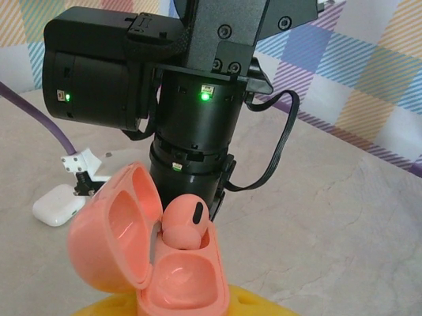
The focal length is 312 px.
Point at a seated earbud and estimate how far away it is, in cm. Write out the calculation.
Location: (185, 223)
Edge pixels: (164, 214), (205, 229)
Apparent size = √((205 − 164)² + (229 − 214)²) = 44 px
Actual size ≈ 1.4 cm
Depth = focal length × actual size ÷ apparent size = 312 × 1.4 ÷ 44 = 9.9 cm
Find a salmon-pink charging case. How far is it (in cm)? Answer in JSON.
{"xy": [182, 296], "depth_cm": 7.2}
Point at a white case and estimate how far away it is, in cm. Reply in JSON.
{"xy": [58, 210], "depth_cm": 36.2}
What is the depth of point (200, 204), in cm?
10.0
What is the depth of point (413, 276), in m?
0.39
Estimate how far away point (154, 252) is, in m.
0.08
